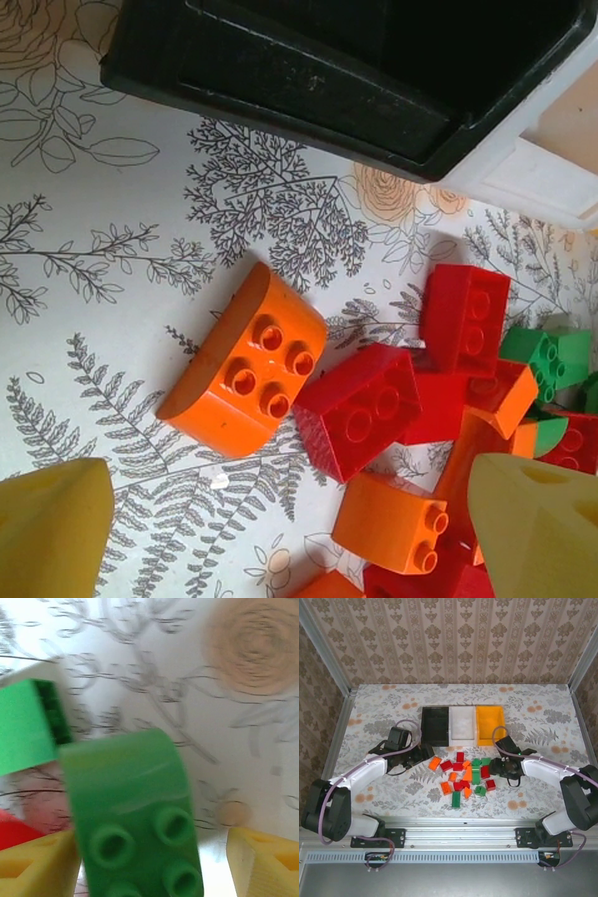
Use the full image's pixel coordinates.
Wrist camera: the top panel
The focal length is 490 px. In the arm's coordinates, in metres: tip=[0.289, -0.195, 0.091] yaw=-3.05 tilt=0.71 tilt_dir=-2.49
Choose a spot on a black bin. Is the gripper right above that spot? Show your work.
Black bin: pixel (291, 92)
Spot straight below the gripper: (151, 390)
Offset right in the image ~ 0.030 m
Offset up in the image ~ 0.088 m
Image right, in the arm's axes = (cos(yaw), sin(yaw)) = (cos(-3.05), sin(-3.05)) = (-0.996, -0.091)
Image up, in the arm's axes = (-sin(yaw), cos(yaw)) = (0.091, -0.996)
Move = offset right * image right + offset up * image up = 0.030 * (-0.996, -0.091) + 0.088 * (0.091, -0.996) = (-0.022, -0.090) m
Target = tip + move = (0.289, -0.195) + (-0.022, -0.090) = (0.267, -0.285) m
Length of the move = sqrt((-0.022)**2 + (-0.090)**2) = 0.093 m
Lined up (within 0.02 m)? 0.093 >= 0.02, so no
